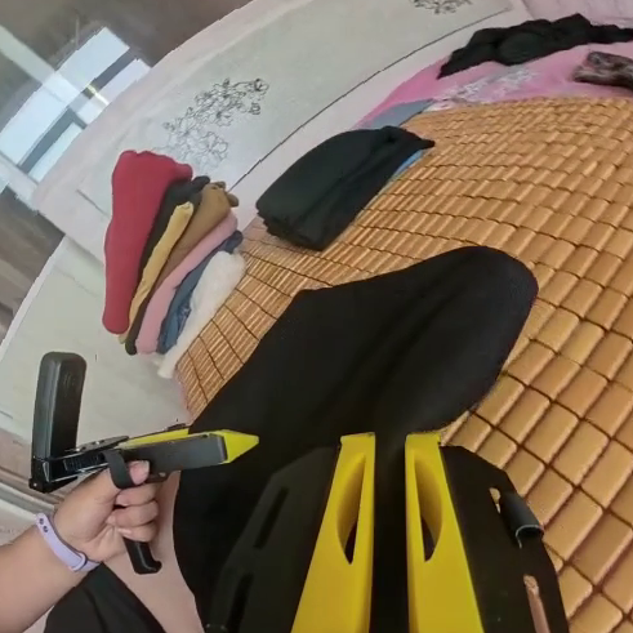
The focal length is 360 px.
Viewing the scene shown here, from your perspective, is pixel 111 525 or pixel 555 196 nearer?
pixel 111 525

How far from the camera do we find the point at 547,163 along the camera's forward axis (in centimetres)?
40.6

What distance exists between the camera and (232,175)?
1035 mm

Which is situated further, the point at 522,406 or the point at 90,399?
the point at 90,399

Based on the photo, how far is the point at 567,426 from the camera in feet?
0.614

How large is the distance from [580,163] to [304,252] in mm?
449

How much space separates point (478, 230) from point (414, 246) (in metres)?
0.085

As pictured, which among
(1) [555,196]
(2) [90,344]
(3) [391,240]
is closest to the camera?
(1) [555,196]

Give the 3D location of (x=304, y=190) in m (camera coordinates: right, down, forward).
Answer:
(-0.025, -0.218, 0.631)

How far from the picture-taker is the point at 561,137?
437 mm

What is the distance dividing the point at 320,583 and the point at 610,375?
240 mm

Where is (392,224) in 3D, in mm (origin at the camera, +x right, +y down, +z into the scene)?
(104, -135, 522)

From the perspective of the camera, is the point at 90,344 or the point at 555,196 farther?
the point at 90,344

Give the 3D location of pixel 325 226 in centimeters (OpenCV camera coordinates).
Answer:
(1.1, -14.7, 60.1)

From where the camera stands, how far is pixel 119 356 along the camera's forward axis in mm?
1194

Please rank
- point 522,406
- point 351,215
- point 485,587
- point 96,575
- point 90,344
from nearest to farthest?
point 485,587 → point 522,406 → point 96,575 → point 351,215 → point 90,344

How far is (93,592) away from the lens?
26.3 cm

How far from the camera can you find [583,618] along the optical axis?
10.5 centimetres

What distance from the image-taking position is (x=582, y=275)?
268mm

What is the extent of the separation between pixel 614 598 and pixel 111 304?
0.842 metres

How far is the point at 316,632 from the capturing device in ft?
0.156

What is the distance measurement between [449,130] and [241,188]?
59.4 cm

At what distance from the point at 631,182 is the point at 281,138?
0.932 m
